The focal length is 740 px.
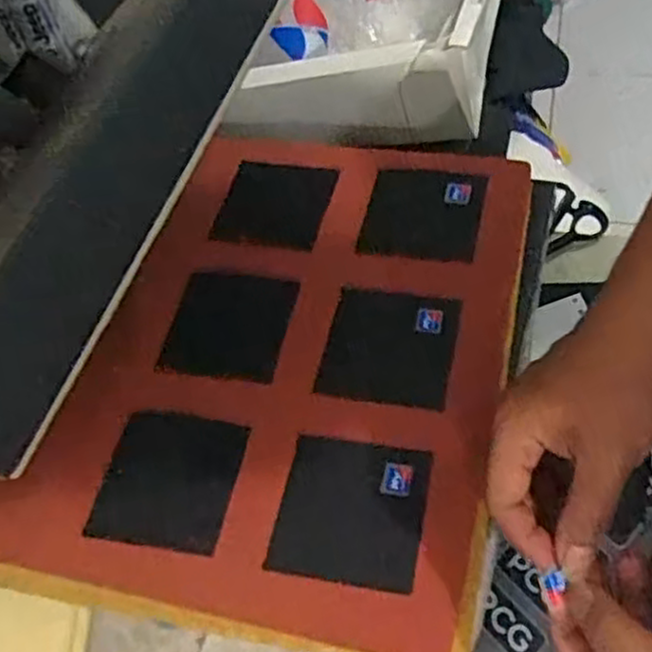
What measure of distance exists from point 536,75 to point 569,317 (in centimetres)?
41.6

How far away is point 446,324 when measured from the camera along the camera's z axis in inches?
22.35

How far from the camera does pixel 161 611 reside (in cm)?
53.9

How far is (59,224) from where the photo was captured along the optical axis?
81.7 centimetres

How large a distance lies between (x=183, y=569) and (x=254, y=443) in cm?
9.1

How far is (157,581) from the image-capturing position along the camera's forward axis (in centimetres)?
54.4

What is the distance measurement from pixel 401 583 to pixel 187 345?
252 millimetres

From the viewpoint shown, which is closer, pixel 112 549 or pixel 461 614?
pixel 461 614

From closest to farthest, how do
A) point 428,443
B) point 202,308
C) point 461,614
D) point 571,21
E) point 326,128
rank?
1. point 461,614
2. point 428,443
3. point 202,308
4. point 326,128
5. point 571,21

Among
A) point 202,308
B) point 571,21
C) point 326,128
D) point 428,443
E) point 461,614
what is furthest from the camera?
point 571,21

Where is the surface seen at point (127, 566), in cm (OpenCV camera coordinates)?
(-13.0, 15.8, 55.2)

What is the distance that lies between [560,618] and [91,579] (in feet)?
1.079

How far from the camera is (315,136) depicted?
77.7cm

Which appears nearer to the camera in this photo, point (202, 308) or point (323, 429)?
point (323, 429)

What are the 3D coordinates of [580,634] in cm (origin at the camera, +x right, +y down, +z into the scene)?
(12.2, 14.5, 36.3)

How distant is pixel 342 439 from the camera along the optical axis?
54.3 cm

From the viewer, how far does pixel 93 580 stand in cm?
55.4

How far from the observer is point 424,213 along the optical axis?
0.617 metres

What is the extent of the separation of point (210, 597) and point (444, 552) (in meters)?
0.157

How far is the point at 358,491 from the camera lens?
0.524 meters

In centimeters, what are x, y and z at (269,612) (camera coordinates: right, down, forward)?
(-3.3, 17.9, 51.3)

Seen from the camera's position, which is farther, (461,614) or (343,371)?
(343,371)

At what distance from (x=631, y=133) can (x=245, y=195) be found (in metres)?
1.089
